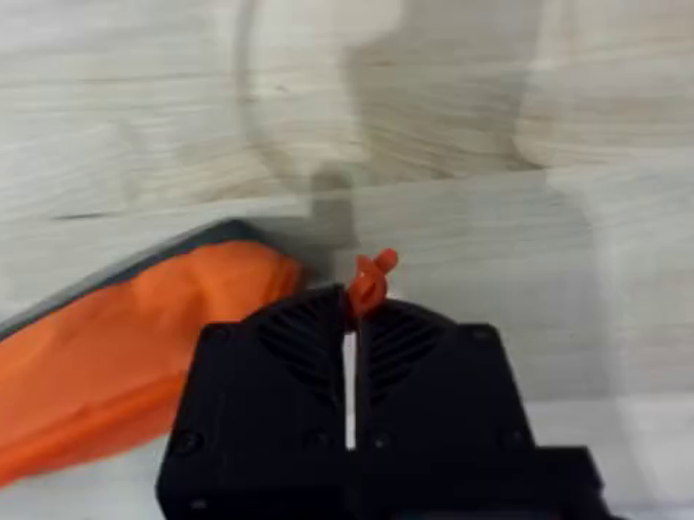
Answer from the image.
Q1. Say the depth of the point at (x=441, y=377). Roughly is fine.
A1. roughly 14 centimeters

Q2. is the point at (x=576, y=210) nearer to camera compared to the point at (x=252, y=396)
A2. no

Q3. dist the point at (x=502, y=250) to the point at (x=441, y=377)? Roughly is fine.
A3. roughly 15 centimeters

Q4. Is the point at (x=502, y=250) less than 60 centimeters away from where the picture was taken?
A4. yes

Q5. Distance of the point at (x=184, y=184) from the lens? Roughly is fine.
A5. roughly 27 centimeters

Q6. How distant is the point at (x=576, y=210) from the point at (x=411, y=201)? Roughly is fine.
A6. roughly 8 centimeters

